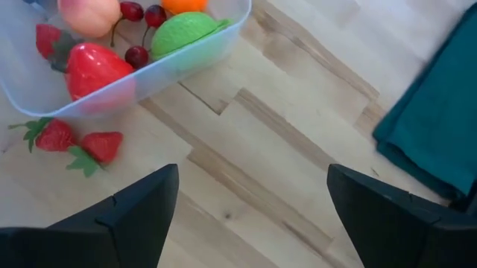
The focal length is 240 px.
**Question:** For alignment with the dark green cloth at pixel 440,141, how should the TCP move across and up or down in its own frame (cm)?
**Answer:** 23.0 cm right / 5.3 cm down.

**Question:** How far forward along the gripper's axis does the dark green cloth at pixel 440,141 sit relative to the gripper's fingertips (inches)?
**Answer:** 6.6 in.

